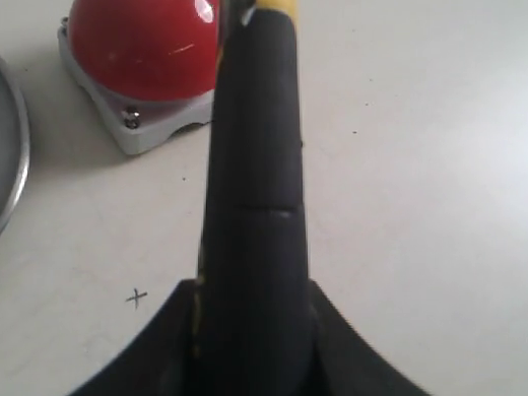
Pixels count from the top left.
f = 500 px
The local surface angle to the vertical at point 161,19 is 64 degrees.
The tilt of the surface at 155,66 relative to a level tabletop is 48 degrees.
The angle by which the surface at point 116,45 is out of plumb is 45 degrees.
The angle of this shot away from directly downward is 26 degrees.
